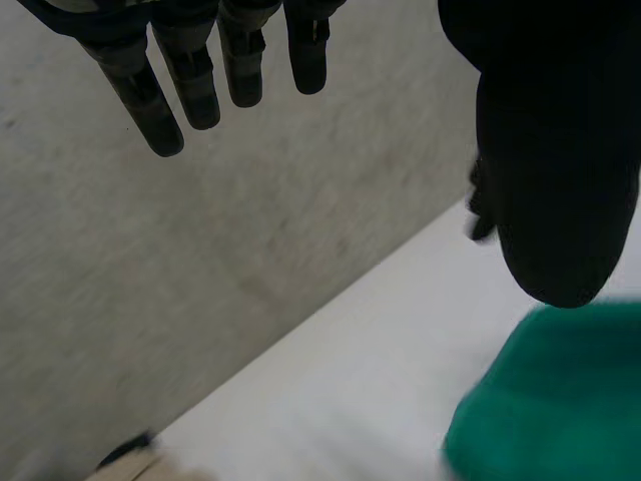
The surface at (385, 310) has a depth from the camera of 22in.
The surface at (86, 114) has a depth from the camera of 23in.
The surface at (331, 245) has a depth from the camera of 29in.
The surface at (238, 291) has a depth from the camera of 26in.
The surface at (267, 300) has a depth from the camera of 27in.
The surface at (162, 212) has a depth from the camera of 24in.
